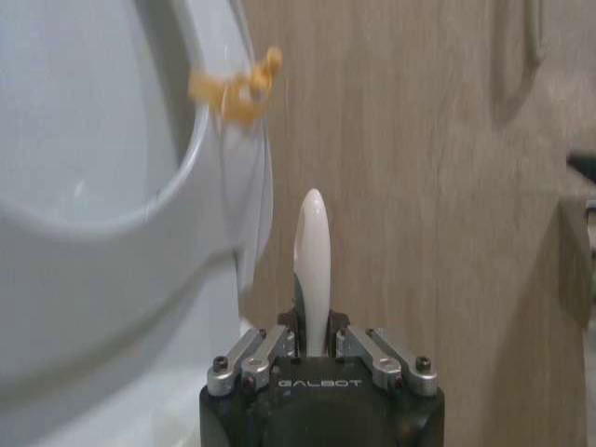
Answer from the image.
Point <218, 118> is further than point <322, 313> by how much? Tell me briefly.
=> Something like 74mm.
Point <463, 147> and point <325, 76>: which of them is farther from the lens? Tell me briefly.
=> Probably point <325, 76>.
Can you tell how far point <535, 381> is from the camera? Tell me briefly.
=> 459mm, roughly.
